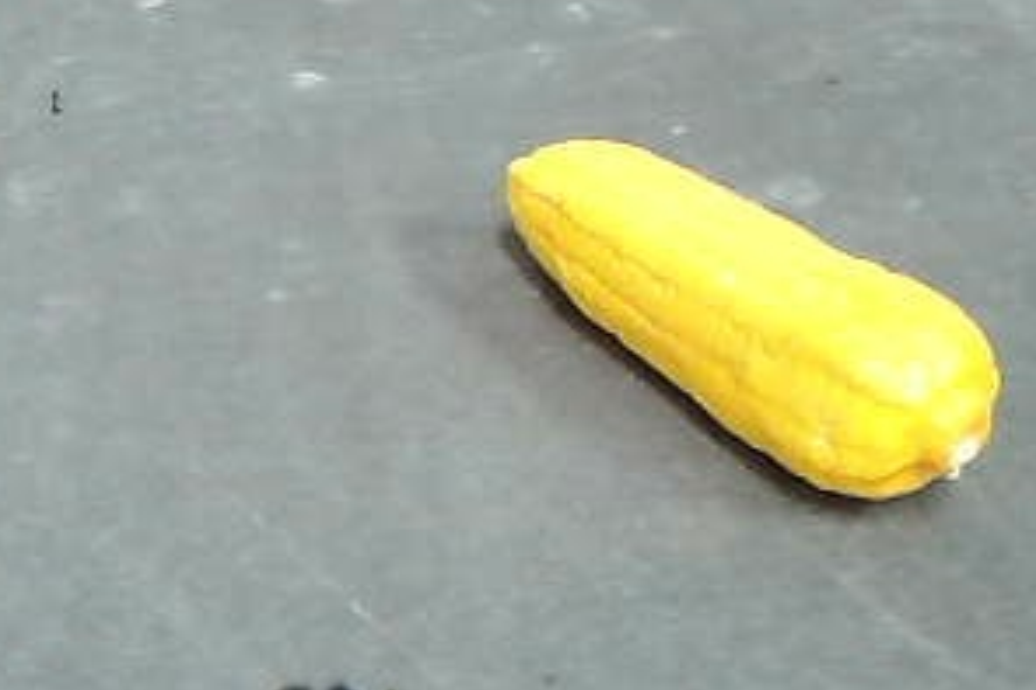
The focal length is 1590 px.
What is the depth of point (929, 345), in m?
0.29
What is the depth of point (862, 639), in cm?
28.7
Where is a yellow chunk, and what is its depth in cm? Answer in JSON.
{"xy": [841, 366], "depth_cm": 29.6}
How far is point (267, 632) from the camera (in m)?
0.29
